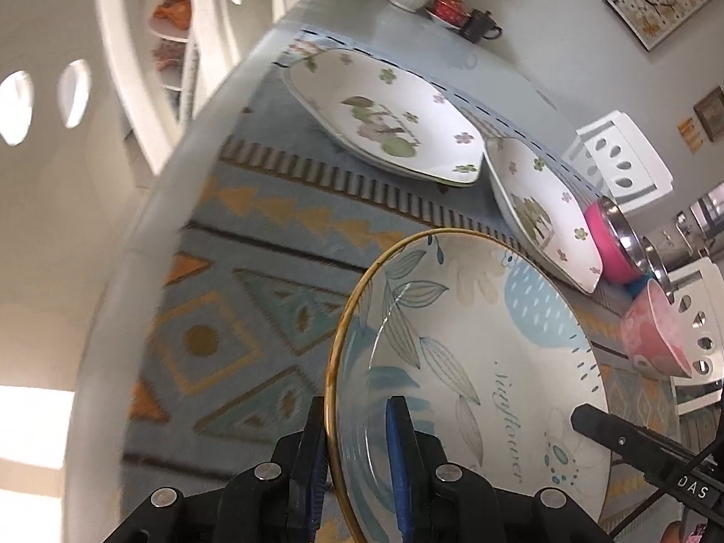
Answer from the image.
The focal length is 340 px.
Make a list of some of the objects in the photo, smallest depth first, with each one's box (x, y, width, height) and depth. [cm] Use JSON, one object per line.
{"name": "white floral plate", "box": [283, 50, 201, 137], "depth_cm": 29.2}
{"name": "pink metal bowl", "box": [584, 197, 60, 87], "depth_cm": 31.1}
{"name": "pink bowl", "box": [584, 201, 58, 83], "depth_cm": 32.6}
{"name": "white floral plate", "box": [486, 138, 117, 155], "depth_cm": 34.7}
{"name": "white chair", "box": [566, 110, 107, 104], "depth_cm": 71.0}

